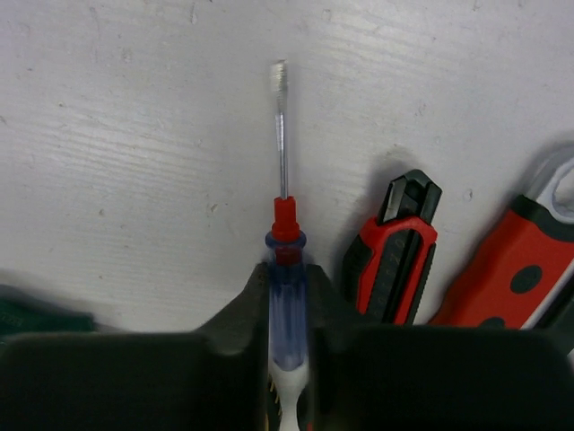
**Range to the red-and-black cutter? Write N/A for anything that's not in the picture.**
Seen from the camera, the red-and-black cutter lies at a depth of 13.0 cm.

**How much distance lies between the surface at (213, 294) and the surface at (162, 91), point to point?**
The surface at (213, 294) and the surface at (162, 91) are 8.5 cm apart.

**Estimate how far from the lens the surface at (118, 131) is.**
The camera sees the surface at (118, 131) at a depth of 12.2 cm.

